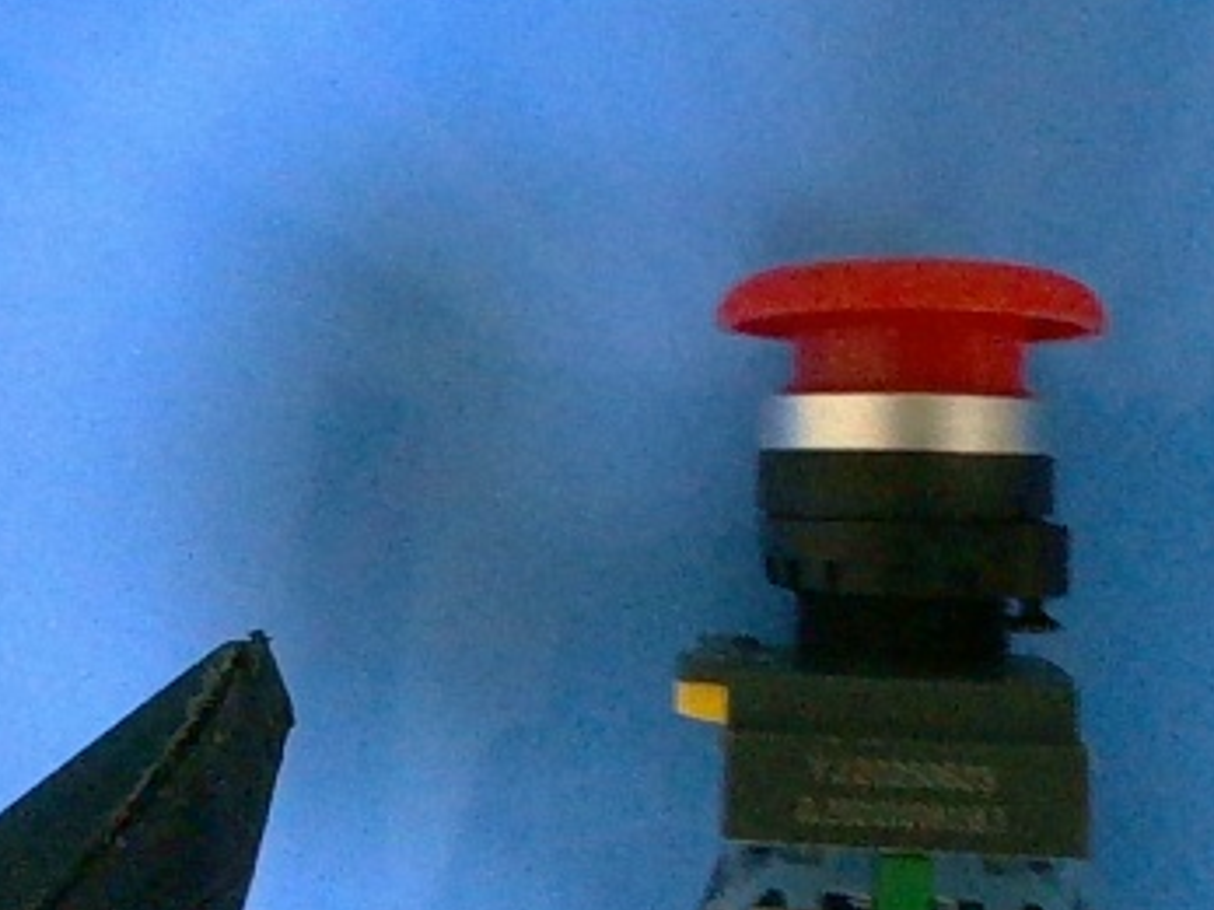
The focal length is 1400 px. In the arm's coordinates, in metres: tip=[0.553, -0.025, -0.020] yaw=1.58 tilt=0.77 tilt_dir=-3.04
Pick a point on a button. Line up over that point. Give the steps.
Button: pixel (897, 761)
Where the gripper would land: (820, 664)
Error right in the picture ≈ 0.007 m
Error up in the picture ≈ -0.009 m
Picture right, in the arm's axes = (cos(yaw), sin(yaw)) = (cos(1.58), sin(1.58)) = (-0.009, 1.000)
Picture up, in the arm's axes = (-sin(yaw), cos(yaw)) = (-1.000, -0.009)
Move = error right × picture right + error up × picture up = 0.007 × (-0.009, 1.000) + (-0.009) × (-1.000, -0.009) = (0.009, 0.007) m
New position = tip + move = (0.553, -0.025) + (0.009, 0.007) = (0.562, -0.018) m
Distance to move = √(0.009² + 0.007²) = 0.011 m
Lined up before moving (within 0.02 m)? 0.011 < 0.02, so yes
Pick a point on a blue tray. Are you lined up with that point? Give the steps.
Blue tray: pixel (285, 376)
Where the gripper would land: (820, 664)
Error right in the picture ≈ -0.067 m
Error up in the picture ≈ 0.035 m
Picture right, in the arm's axes = (cos(yaw), sin(yaw)) = (cos(1.58), sin(1.58)) = (-0.009, 1.000)
Picture up, in the arm's axes = (-sin(yaw), cos(yaw)) = (-1.000, -0.009)
Move = error right × picture right + error up × picture up = -0.067 × (-0.009, 1.000) + 0.035 × (-1.000, -0.009) = (-0.034, -0.067) m
New position = tip + move = (0.553, -0.025) + (-0.034, -0.067) = (0.519, -0.092) m
Distance to move = √((-0.034)² + (-0.067)²) = 0.075 m
Lined up (within 0.02 m)? 0.075 ≥ 0.02, so no
